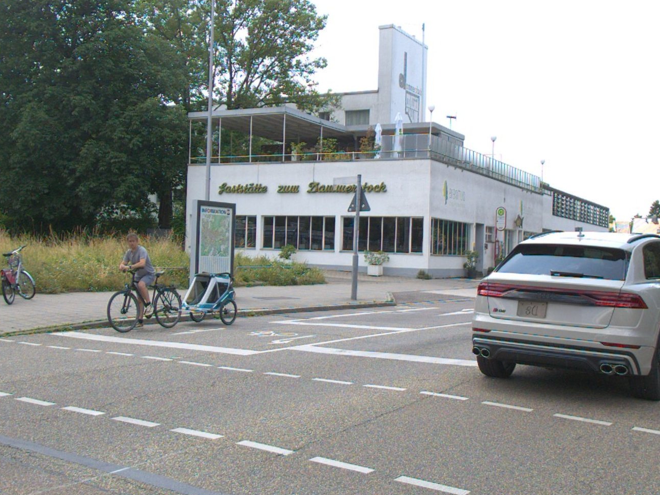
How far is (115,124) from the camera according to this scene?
132 feet

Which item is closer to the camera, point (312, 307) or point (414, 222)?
point (312, 307)

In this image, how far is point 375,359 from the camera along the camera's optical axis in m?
11.0

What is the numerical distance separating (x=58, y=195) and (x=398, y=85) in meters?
30.5

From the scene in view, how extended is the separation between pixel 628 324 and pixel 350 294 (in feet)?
55.4

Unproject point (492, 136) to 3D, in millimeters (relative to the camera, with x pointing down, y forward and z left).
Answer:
(-5571, 43542, -8522)

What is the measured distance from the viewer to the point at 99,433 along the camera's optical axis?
645 cm

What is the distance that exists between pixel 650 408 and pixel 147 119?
115 feet

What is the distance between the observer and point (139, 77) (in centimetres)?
4279

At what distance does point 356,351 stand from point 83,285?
11195mm

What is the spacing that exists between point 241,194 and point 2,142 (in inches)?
525

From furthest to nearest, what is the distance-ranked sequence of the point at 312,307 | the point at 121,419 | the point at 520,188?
the point at 520,188 > the point at 312,307 > the point at 121,419

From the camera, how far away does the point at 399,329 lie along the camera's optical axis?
15098 millimetres

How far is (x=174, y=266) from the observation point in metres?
25.2

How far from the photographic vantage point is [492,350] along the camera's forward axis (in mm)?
8494

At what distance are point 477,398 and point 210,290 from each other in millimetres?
8362

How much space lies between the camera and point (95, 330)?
14.4 m

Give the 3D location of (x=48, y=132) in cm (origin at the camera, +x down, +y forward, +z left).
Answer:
(-543, 4015, 1393)

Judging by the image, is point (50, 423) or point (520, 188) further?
point (520, 188)

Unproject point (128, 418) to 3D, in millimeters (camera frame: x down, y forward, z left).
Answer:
(1413, 7047, 1744)

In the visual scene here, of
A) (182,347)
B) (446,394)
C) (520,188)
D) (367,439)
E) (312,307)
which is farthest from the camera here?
(520,188)

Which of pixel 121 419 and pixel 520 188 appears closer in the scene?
pixel 121 419

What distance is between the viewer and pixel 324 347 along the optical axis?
12.3m
